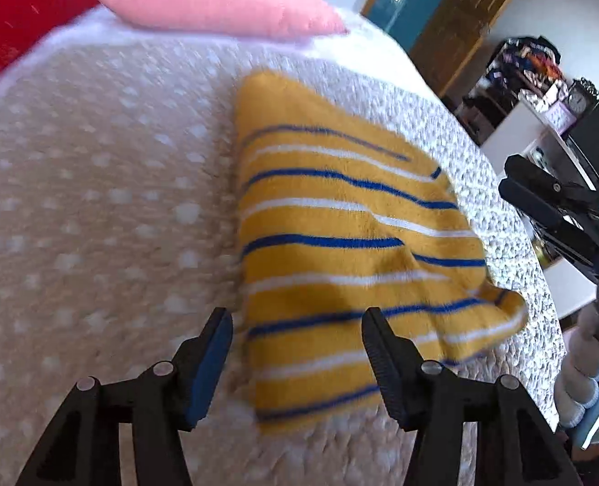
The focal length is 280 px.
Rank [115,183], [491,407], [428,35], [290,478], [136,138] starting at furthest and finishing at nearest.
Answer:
[428,35]
[136,138]
[115,183]
[290,478]
[491,407]

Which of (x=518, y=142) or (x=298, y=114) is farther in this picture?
(x=518, y=142)

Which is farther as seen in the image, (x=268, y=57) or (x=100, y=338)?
(x=268, y=57)

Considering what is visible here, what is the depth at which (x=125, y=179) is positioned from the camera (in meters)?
0.183

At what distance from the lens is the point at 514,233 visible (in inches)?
13.37

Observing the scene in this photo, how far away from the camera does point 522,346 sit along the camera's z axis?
0.747ft

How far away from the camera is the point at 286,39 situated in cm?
40.9

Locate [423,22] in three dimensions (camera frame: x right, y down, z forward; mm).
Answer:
(1346, -2377, 2120)

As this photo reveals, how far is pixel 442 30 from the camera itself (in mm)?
1886

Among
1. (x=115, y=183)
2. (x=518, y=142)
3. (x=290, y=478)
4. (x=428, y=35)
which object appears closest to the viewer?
(x=290, y=478)

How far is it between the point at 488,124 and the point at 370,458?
88.76 inches

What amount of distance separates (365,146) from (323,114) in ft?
0.143

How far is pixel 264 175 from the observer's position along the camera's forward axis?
0.505 ft

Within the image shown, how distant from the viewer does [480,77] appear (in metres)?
1.614

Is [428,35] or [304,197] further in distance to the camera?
[428,35]

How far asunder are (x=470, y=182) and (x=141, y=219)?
41.7 centimetres

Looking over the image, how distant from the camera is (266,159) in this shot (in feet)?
0.522

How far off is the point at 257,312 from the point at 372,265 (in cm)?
6.2

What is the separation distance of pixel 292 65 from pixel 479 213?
0.347 metres

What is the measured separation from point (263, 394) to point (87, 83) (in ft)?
1.216

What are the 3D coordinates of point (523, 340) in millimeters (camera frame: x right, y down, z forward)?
(259, 113, 234)

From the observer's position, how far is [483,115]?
5.375ft

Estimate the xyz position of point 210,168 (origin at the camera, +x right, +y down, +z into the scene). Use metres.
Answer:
(-0.072, -0.060, 0.213)
